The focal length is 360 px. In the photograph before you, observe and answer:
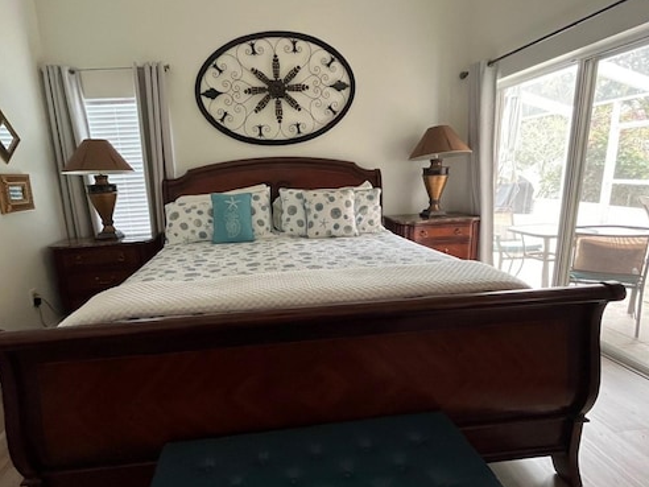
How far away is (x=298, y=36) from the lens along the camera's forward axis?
3104 millimetres

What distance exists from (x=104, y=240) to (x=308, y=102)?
2101mm

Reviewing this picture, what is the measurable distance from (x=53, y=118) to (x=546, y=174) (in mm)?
3981

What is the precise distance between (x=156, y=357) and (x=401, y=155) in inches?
117

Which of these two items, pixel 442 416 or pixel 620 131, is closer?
pixel 442 416

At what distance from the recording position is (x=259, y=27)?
3.03 meters

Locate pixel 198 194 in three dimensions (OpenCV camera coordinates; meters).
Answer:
(-1.11, -0.43, 3.02)

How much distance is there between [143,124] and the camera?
2.88 metres

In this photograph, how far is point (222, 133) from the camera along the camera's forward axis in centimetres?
310

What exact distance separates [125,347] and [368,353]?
0.79 m

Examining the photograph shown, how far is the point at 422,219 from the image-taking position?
3.26 m

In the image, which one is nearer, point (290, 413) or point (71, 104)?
point (290, 413)

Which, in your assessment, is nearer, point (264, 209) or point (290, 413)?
point (290, 413)

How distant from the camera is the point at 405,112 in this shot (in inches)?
135

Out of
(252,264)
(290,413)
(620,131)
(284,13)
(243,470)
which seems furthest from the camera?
(284,13)

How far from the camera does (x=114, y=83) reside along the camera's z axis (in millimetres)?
2838

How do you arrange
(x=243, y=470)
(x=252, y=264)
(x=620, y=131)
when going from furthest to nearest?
(x=620, y=131) > (x=252, y=264) > (x=243, y=470)

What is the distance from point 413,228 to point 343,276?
1.85 meters

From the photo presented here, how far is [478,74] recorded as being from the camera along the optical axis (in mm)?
3228

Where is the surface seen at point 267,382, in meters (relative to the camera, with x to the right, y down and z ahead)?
(-0.20, 0.47, 1.19)

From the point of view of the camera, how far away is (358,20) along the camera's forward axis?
321 cm

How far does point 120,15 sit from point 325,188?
2210 millimetres

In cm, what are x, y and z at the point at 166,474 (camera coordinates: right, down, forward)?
(-45, 65, 97)
